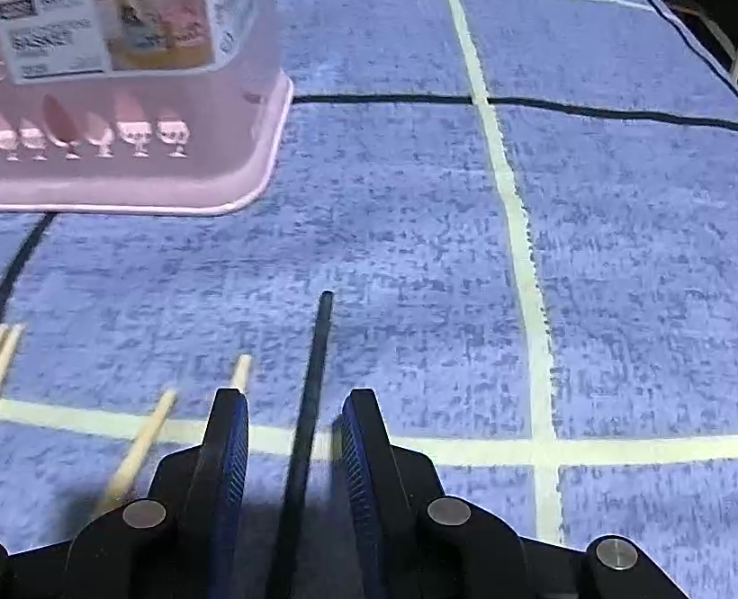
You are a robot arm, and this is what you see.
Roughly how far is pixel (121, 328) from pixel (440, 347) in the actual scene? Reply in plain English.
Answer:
The distance separating pixel (121, 328) and pixel (440, 347) is roughly 93 mm.
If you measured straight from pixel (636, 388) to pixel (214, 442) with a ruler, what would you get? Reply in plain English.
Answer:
The estimated distance from pixel (214, 442) to pixel (636, 388) is 116 mm.
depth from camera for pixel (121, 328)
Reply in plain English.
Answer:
Relative to the camera, pixel (121, 328) sits at a depth of 153 mm.
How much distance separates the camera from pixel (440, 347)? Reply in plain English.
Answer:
Along the camera's viewing axis, pixel (440, 347) is 153 mm out.
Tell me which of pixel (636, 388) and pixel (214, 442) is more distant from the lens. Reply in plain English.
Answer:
Of pixel (636, 388) and pixel (214, 442), the more distant from the viewpoint is pixel (636, 388).
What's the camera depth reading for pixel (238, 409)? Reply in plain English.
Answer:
Pixel (238, 409) lies at roughly 112 mm from the camera.
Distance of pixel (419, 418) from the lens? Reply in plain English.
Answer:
In this image, the depth of pixel (419, 418) is roughly 140 mm.
